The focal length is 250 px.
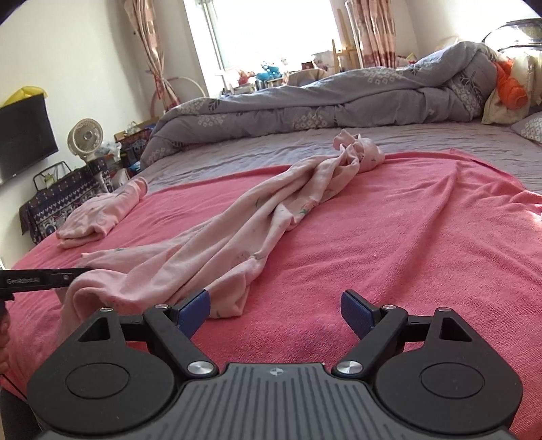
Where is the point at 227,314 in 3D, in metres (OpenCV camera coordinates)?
(-0.042, 0.070, 0.204)

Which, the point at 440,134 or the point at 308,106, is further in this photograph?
the point at 308,106

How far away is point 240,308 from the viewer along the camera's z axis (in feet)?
0.680

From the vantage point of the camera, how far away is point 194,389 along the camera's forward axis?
47 millimetres

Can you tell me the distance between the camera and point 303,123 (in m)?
0.916

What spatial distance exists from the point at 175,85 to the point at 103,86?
0.808 m

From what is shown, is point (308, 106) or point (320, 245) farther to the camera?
point (308, 106)

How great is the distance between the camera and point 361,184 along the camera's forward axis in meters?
0.403

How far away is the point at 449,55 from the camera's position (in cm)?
63.8

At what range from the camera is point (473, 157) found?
0.413m

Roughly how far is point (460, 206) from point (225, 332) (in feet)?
1.040

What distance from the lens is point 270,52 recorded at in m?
2.505

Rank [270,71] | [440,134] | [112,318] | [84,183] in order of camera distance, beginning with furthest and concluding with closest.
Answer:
[270,71] → [84,183] → [440,134] → [112,318]

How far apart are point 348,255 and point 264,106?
0.895 meters

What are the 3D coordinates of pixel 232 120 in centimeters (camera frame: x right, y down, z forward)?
(-18.7, -47.4, 99.5)

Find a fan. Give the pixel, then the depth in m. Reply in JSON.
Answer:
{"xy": [85, 139], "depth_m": 1.247}

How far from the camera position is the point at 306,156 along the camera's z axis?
62.4 cm

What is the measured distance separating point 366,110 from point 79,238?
0.966 m
